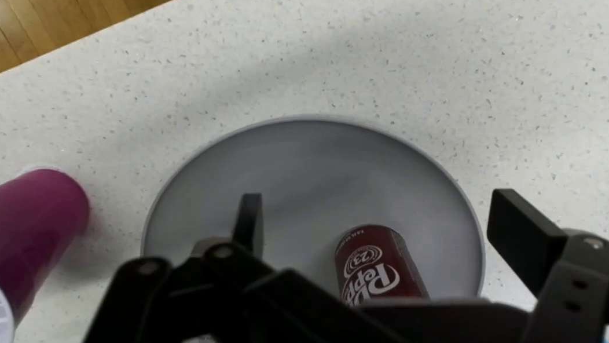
Identify the one closer to the camera: the point at (271, 177) or the point at (18, 335). Answer in JSON. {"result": "point at (271, 177)"}
What's the 3D distance the point at (245, 54) to the point at (271, 177) in centimetres? Answer in JSON. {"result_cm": 8.9}
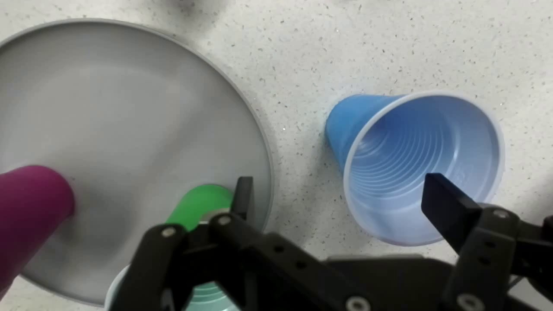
What's the 3D distance the speckled counter @ (293, 56) to the blue plastic cup @ (402, 151) in centimetres? Answer in JSON. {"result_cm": 11.8}
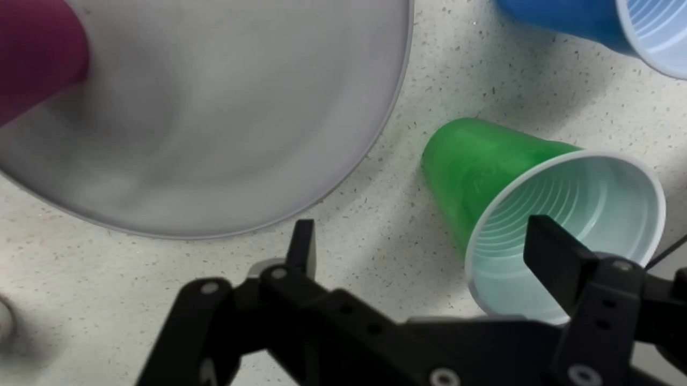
What's the 3D distance the point at (38, 331) to the green cup @ (473, 160) in centimetres? Answer in JSON. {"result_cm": 33.6}
